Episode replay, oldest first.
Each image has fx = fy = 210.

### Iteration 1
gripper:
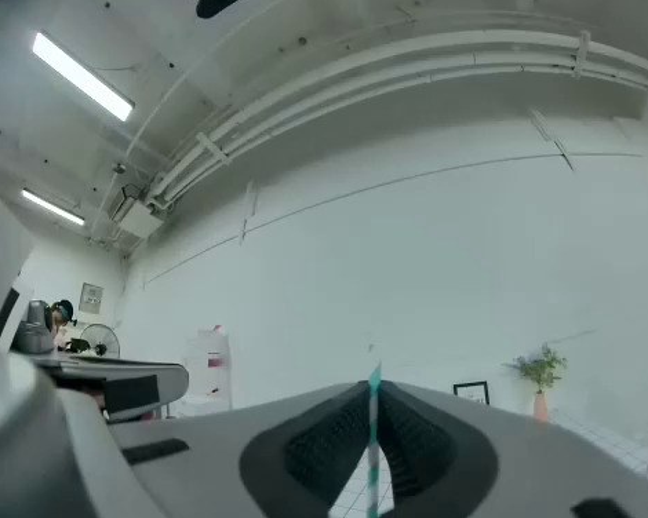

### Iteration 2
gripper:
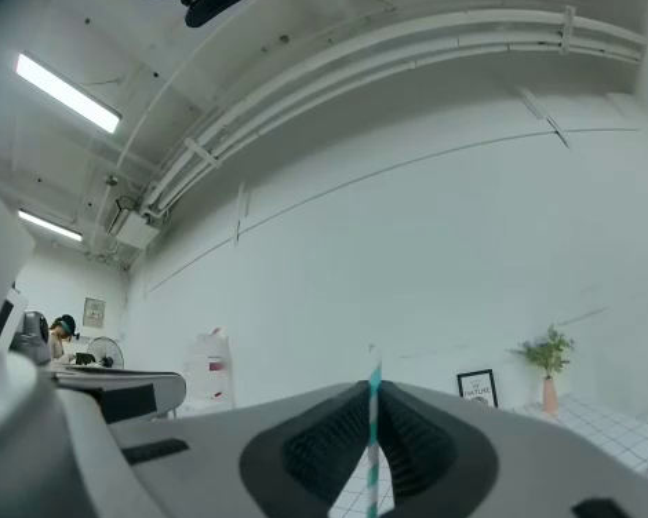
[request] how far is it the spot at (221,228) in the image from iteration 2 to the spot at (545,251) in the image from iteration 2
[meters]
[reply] 2.71m
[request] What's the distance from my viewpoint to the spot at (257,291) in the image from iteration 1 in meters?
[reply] 1.63m

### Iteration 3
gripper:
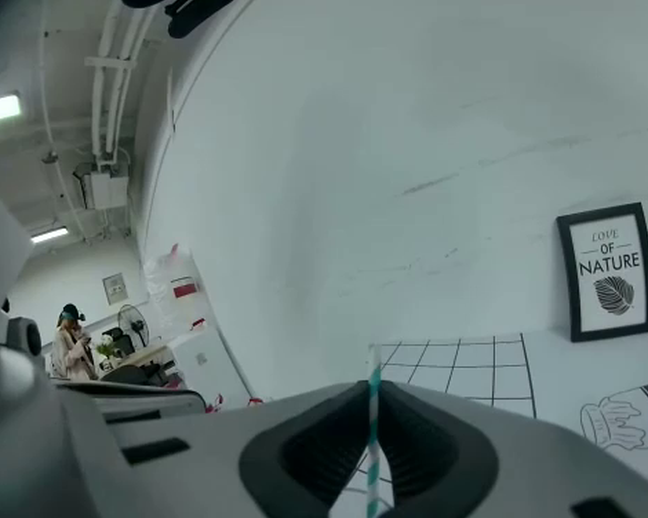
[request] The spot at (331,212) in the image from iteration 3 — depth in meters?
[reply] 0.51m
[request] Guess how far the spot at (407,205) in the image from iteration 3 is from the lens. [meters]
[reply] 0.39m
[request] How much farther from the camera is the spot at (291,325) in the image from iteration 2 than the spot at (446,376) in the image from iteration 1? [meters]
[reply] 0.53m
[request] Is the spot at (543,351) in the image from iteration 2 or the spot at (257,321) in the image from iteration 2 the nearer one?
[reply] The spot at (543,351) in the image from iteration 2
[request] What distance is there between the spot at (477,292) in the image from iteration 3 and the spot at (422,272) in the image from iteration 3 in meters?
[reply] 0.12m
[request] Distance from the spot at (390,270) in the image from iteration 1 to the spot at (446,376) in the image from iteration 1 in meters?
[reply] 0.64m
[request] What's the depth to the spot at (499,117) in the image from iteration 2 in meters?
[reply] 1.03m
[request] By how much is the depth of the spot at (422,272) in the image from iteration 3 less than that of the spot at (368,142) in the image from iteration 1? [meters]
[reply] 1.32m
